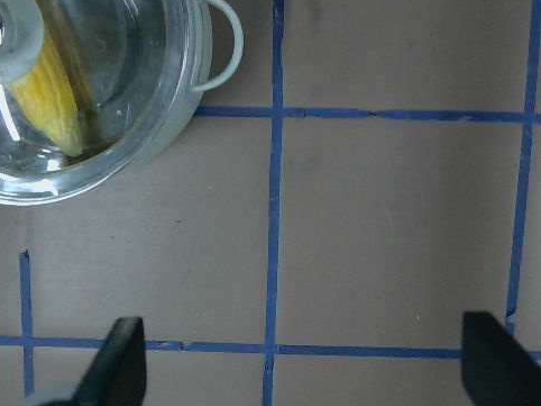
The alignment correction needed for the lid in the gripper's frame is 16.5 centimeters left and 12.1 centimeters up.
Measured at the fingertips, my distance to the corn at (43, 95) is 31.6 centimeters.
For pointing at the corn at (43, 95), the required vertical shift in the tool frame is up.
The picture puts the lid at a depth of 31.1 centimeters.
